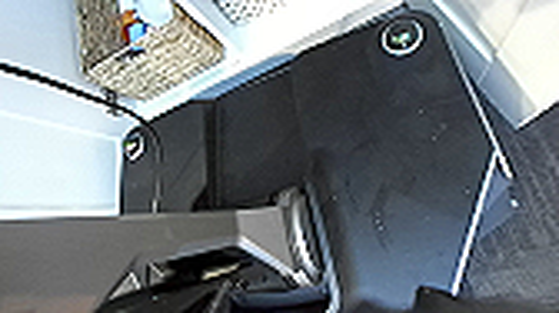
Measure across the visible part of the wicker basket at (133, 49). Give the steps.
True size ≈ 38.0 cm
Edges: (81, 49), (221, 49)
Size in pixels = 221 - 81 = 140 px
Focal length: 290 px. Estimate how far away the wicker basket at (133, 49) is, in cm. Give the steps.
Distance = focal length · true size / size in pixels = 290 · 38.0 / 140 = 78.7 cm
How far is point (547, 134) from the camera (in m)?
0.562
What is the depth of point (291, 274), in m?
0.333
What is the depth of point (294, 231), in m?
0.339
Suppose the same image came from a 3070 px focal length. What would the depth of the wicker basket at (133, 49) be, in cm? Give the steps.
Distance = focal length · true size / size in pixels = 3070 · 38.0 / 140 = 833.3 cm
